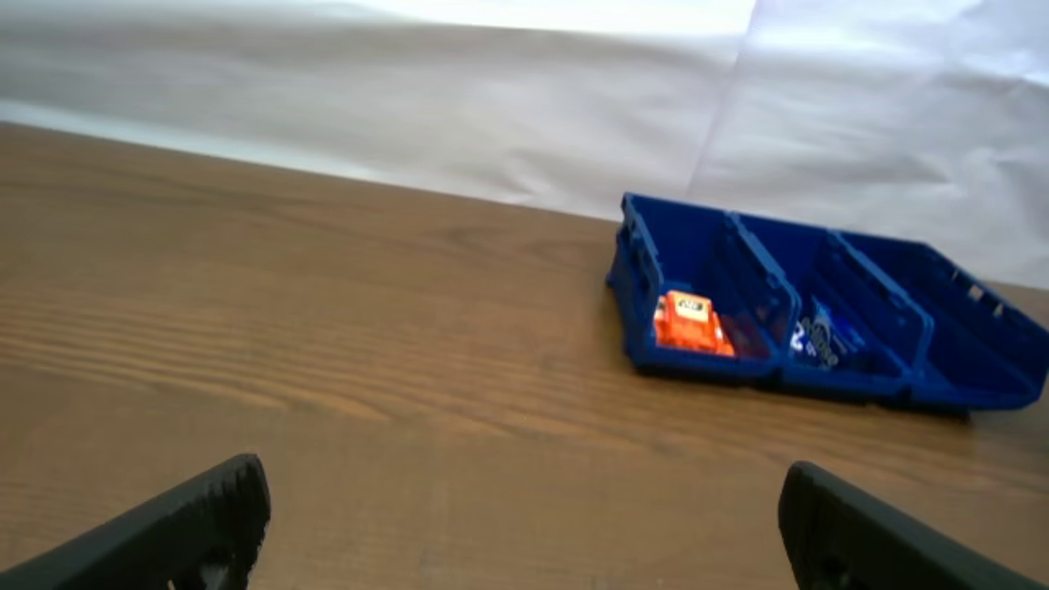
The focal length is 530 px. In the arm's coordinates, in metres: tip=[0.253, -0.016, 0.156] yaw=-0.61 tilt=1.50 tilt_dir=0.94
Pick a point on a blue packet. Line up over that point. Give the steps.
Blue packet: at (828, 344)
Spot straight below the gripper: below the image
Error right in the image ≈ 0.249 m
Error up in the image ≈ 0.277 m
Image right, in the arm's axes = (cos(yaw), sin(yaw)) = (cos(-0.61), sin(-0.61)) = (0.820, -0.573)
Image up, in the arm's axes = (-sin(yaw), cos(yaw)) = (0.573, 0.820)
Move = error right · image right + error up · image up = 0.249 · (0.820, -0.573) + 0.277 · (0.573, 0.820) = (0.363, 0.084) m
Goal = tip + move = (0.253, -0.016) + (0.363, 0.084) = (0.616, 0.068) m
Distance to move = √(0.363² + 0.084²) = 0.373 m
Lined up to begin with (within 0.02 m)? 0.373 ≥ 0.02, so no
